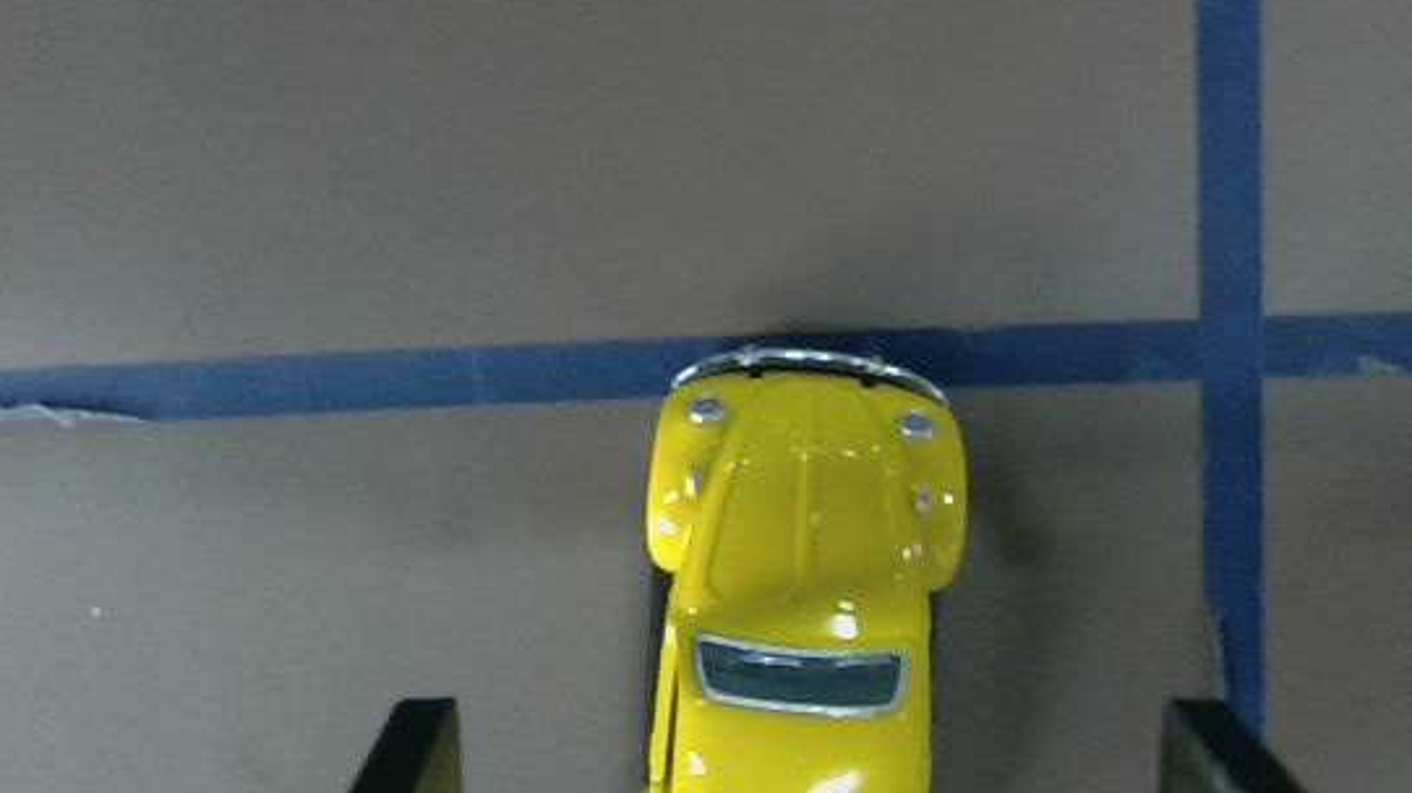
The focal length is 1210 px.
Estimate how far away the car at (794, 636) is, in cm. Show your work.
Real size ≈ 3.7 cm
Endpoints: (659, 631), (930, 642)
Size in the image = sqrt((930 - 659)^2 + (642 - 631)^2) = 271 px
Distance from the camera = focal length * real size / size in the image = 1210 * 3.7 / 271 = 16.5 cm
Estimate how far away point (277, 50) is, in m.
0.191
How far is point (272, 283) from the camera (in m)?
0.196
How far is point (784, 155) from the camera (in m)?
0.190
